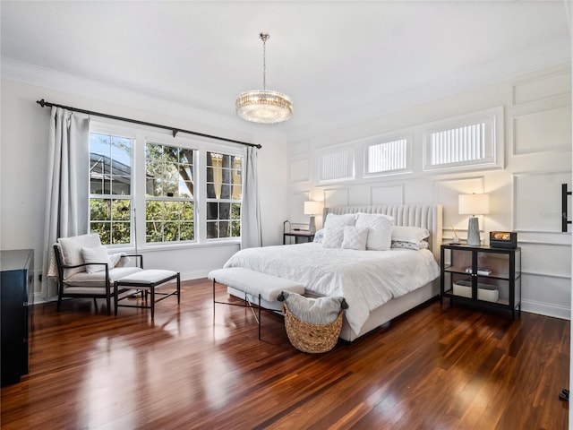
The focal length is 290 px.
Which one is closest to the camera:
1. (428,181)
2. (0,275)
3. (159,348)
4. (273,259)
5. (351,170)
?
(0,275)

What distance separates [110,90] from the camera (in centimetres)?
418

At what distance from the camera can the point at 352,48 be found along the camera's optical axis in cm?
313

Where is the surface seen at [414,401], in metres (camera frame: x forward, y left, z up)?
(1.77, -0.79, -1.15)

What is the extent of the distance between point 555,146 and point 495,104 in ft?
2.74

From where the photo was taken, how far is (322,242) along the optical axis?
4.25 m

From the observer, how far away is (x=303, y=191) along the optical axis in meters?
6.08

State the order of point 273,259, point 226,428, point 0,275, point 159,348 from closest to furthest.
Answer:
point 226,428 < point 0,275 < point 159,348 < point 273,259

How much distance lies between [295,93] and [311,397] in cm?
392

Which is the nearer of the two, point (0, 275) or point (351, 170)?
point (0, 275)

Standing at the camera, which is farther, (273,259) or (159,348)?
(273,259)

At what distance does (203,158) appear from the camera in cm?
521

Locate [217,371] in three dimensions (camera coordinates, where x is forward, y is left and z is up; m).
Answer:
(2.12, 0.51, -1.15)

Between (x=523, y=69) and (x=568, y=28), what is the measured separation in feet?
2.01

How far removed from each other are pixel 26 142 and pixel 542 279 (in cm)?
638

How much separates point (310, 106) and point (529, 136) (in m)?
3.00

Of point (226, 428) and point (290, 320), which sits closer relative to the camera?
point (226, 428)

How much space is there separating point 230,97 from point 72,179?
8.15 feet

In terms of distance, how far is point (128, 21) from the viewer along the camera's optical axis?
8.96 ft

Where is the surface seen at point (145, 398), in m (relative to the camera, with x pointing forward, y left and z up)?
(1.80, 0.88, -1.15)

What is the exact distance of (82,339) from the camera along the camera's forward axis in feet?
8.60

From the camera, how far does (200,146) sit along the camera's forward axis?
5.18m

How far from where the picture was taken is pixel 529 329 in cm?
285
